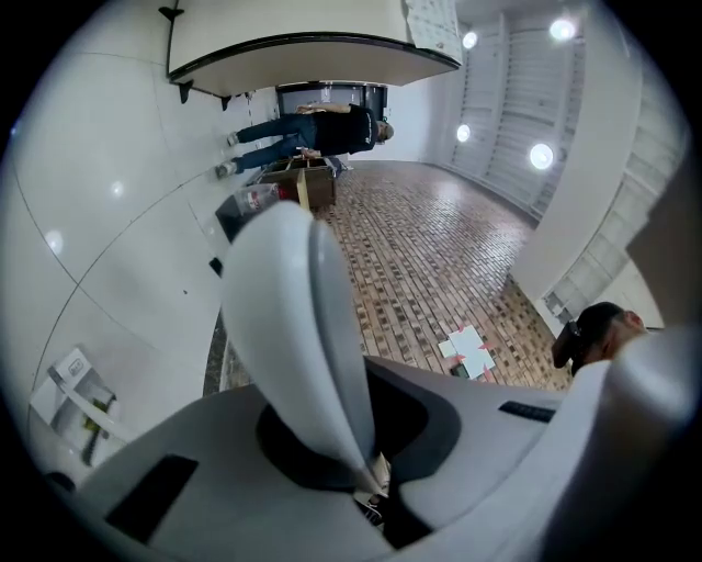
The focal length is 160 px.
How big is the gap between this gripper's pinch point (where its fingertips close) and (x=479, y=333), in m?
1.149

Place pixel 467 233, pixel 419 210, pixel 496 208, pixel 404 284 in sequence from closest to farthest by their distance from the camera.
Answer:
pixel 404 284, pixel 467 233, pixel 419 210, pixel 496 208

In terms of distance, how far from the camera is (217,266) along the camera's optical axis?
3.318 feet

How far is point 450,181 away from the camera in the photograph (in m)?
3.454

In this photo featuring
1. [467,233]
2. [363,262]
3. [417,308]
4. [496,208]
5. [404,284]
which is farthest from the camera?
[496,208]

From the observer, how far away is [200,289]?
2.627 feet

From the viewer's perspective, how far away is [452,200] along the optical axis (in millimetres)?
2453

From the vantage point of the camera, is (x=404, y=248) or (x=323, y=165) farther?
(x=323, y=165)

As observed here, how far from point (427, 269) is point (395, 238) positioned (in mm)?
469

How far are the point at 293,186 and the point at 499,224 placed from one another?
9.452 ft

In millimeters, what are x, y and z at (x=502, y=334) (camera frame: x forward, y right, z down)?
(851, 1007, 384)

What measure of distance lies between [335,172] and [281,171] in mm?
659

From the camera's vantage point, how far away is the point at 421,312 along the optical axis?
1003mm

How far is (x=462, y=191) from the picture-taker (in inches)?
115.17

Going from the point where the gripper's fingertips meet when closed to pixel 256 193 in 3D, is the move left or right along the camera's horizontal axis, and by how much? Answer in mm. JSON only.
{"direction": "left", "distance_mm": 927}

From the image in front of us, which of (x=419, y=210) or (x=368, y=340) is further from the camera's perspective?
(x=419, y=210)

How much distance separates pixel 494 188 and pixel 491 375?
5055mm

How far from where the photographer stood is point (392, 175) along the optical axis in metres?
3.399

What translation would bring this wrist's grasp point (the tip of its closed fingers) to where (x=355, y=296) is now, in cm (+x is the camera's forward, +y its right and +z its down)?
(98.0, 1.6, 7.8)

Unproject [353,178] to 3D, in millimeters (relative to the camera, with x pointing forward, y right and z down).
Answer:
(3120, 28, -2036)

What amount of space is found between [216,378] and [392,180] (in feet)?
12.493

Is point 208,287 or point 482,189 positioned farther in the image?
point 482,189

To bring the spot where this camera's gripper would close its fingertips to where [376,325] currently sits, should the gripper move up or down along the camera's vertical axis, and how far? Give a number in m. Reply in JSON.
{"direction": "down", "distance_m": 0.232}

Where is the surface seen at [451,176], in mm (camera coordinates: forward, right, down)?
(3998, 2902, -2965)

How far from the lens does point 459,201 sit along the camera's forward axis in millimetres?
2453

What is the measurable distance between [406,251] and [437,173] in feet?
13.627

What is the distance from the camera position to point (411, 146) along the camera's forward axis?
464.8 cm
